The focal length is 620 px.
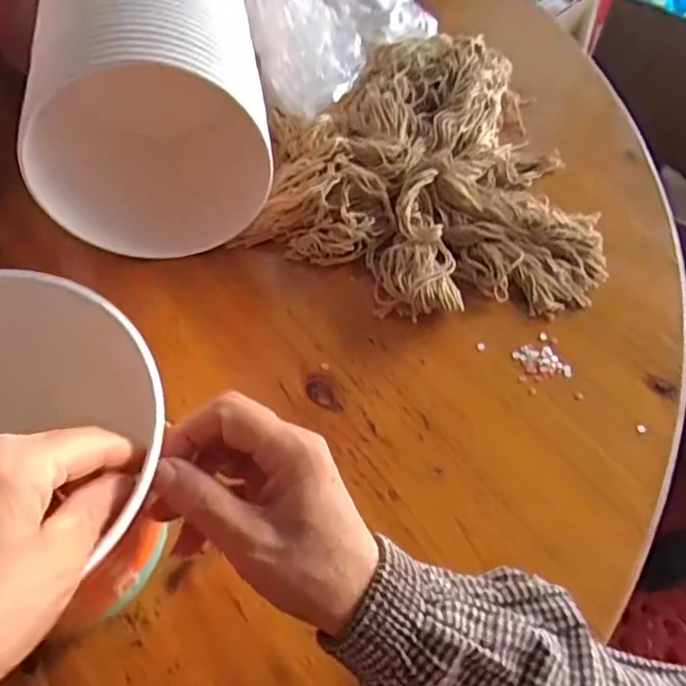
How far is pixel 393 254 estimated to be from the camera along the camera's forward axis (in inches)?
18.94

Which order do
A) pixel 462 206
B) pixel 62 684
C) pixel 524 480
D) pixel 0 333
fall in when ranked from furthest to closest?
1. pixel 462 206
2. pixel 524 480
3. pixel 0 333
4. pixel 62 684

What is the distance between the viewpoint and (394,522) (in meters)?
0.385

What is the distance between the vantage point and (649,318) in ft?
1.587

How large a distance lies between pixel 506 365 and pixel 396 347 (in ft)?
0.265

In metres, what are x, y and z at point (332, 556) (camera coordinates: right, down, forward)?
(-0.004, 0.087, 0.252)

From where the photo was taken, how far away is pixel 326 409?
42.5cm

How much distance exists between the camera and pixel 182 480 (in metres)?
0.258

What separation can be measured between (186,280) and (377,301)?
0.500 feet

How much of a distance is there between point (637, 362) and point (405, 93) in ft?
0.987

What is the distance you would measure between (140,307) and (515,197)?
31.6 cm

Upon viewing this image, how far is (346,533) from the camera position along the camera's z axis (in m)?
0.259

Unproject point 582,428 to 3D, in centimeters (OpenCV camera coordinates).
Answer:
(16.5, 5.9, 42.4)

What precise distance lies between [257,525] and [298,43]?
451 mm

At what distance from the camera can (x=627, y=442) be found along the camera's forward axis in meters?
0.420

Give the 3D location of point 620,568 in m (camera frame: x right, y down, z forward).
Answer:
(0.168, 0.137, 0.372)

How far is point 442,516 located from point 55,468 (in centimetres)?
24.3

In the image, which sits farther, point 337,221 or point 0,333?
point 337,221

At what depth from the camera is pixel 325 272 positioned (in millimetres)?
499

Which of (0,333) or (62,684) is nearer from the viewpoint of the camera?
(62,684)

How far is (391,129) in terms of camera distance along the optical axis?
1.712 feet

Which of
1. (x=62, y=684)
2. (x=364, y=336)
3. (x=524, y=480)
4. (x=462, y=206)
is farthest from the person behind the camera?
(x=462, y=206)
